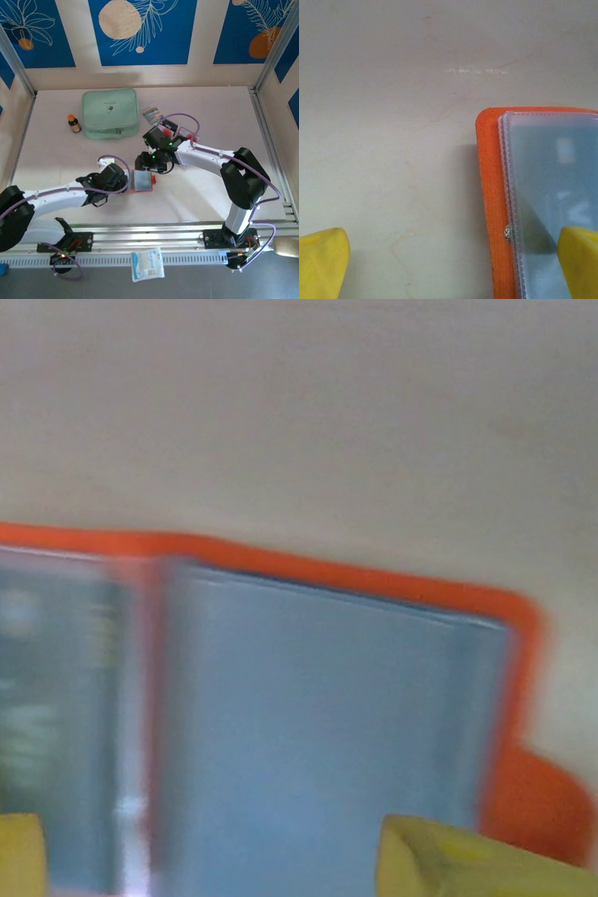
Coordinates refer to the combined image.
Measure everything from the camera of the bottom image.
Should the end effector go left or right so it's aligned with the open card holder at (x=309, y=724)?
Right
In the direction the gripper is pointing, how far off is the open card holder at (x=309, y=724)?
~0.043 meters
